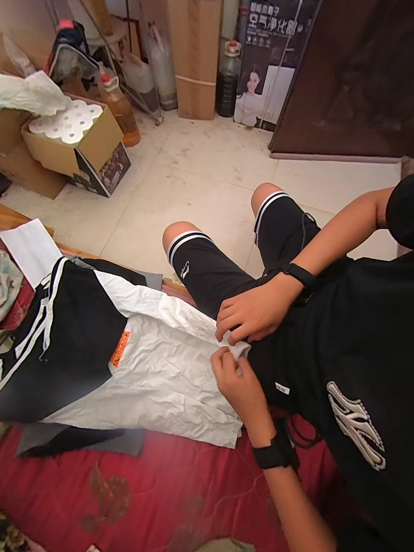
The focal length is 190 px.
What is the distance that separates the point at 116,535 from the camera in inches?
16.51

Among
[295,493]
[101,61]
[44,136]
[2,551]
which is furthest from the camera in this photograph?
[101,61]

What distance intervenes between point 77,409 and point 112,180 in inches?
46.41

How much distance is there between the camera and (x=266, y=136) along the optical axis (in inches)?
56.03

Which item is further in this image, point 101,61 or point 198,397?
point 101,61

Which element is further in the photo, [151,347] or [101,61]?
[101,61]

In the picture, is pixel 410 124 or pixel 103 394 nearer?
pixel 103 394

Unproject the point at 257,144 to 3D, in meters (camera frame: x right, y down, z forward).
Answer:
(0.368, -0.968, 1.393)

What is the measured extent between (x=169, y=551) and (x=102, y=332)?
500 millimetres

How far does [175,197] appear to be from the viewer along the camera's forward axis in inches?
47.06

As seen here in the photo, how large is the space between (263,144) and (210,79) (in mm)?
573

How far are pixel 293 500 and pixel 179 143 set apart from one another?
5.623 ft

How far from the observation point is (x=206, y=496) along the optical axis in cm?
44.4

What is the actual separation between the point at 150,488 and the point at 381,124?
2.037 m

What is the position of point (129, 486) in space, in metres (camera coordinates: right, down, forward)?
(-0.183, 0.496, 0.447)

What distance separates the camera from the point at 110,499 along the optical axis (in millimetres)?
434

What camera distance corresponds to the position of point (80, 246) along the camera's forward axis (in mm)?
1086

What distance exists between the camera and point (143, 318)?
0.518m

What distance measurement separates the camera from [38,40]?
3.352ft

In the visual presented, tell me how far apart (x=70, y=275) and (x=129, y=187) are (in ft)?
3.117

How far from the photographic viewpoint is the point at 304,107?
4.171 ft

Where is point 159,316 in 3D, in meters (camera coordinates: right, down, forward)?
(-0.123, 0.106, 0.488)

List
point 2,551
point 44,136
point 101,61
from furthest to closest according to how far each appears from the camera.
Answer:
point 101,61 → point 44,136 → point 2,551
